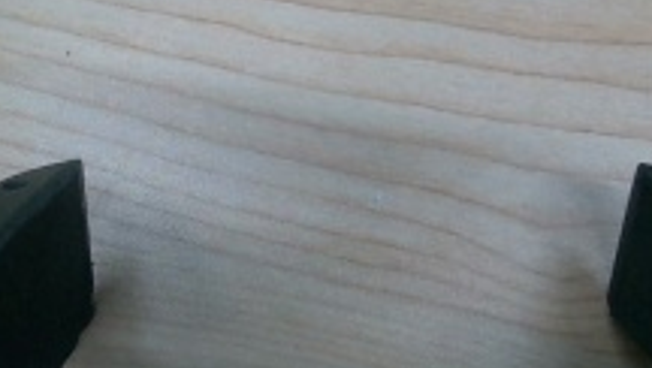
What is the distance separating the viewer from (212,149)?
0.369 ft

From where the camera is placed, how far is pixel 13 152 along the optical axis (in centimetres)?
11.1

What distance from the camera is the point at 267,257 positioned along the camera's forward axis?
10.4 cm

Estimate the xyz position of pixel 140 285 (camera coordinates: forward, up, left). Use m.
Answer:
(0.101, -0.016, 0.029)

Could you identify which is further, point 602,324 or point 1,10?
point 1,10

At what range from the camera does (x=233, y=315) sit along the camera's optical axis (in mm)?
100

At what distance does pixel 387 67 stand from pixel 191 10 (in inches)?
1.56

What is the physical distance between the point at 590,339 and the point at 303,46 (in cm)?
6.9

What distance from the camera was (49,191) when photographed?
0.078 meters

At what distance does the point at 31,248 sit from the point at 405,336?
5.5 cm

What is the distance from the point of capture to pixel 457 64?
12.3 cm

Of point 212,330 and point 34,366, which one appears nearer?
point 34,366

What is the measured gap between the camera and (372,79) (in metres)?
0.120

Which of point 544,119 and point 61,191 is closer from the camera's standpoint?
point 61,191

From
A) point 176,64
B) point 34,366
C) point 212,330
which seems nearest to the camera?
point 34,366

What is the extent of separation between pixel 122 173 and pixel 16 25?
0.041 meters

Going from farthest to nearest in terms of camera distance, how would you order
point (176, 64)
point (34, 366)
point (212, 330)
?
point (176, 64) > point (212, 330) > point (34, 366)

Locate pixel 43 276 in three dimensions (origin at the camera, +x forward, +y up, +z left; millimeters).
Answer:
(74, -11, 33)

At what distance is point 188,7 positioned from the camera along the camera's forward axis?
126mm

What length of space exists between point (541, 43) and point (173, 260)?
7.9cm

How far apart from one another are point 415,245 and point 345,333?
0.018 meters

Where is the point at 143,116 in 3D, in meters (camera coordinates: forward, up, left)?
(0.115, 0.012, 0.033)

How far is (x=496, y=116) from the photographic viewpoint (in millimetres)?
118
